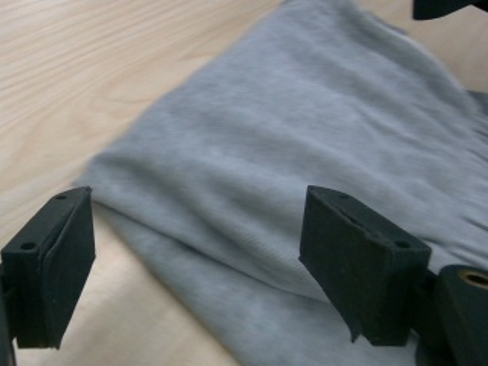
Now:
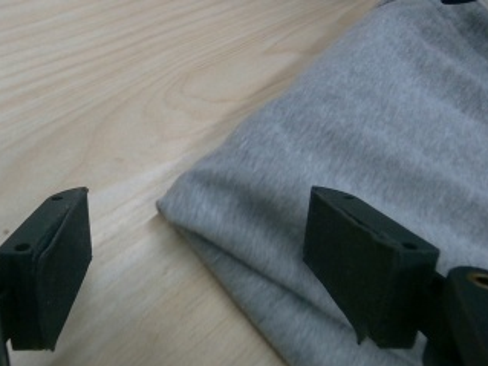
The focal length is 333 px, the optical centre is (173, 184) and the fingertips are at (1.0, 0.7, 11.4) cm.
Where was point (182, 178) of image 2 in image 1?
[89, 160]
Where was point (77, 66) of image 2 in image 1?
[15, 85]
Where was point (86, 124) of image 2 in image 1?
[21, 130]
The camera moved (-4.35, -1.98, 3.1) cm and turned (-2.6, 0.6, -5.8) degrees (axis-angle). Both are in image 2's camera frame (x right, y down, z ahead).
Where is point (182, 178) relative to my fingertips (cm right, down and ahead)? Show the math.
In image 1: (89, 160)
Lens distortion: small
With the camera's turn undone = (89, 160) rotated by (2.6, -0.6, 5.8) degrees = (89, 136)
Shift in x = 89 − 182 = -93 px
Pixels from centre = 89 − 173 = -84 px
Depth = (focal length × move right − pixels from centre × move ahead) / shift = (333 × (-4.35) − (-84) × 3.1) / (-93) = (-1448.55 − (-260.4)) / (-93) = -1188.15 / (-93) = 12.8 cm
Right of the camera = (x − centre x) × depth / focal length = (182 − 173) × 12.8 / 333 = 0.3 cm
Down from the camera = (y − centre y) × depth / focal length = (178 − 184) × 12.8 / 333 = -0.2 cm
From the fingertips = (right, down, depth) − fingertips = (0.3, -0.2, 12.8) − (1.0, 0.7, 11.4) = (-0.7, -0.9, 1.4) cm
Would closing now pinch that exact spot? no
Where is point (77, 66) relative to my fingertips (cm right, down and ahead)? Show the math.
In image 1: (15, 85)
Lens distortion: small
With the camera's turn undone = (15, 85) rotated by (2.6, -0.6, 5.8) degrees = (20, 52)
Shift in x = 20 − 77 = -57 px
Pixels from centre = 20 − 173 = -153 px
Depth = (focal length × move right − pixels from centre × move ahead) / shift = (333 × (-4.35) − (-153) × 3.1) / (-57) = (-1448.55 − (-474.3)) / (-57) = -974.25 / (-57) = 17.1 cm
Right of the camera = (x − centre x) × depth / focal length = (77 − 173) × 17.1 / 333 = -4.9 cm
Down from the camera = (y − centre y) × depth / focal length = (66 − 184) × 17.1 / 333 = -6.1 cm
From the fingertips = (right, down, depth) − fingertips = (-4.9, -6.1, 17.1) − (1.0, 0.7, 11.4) = (-5.9, -6.8, 5.7) cm
Would closing now pinch that exact spot? no
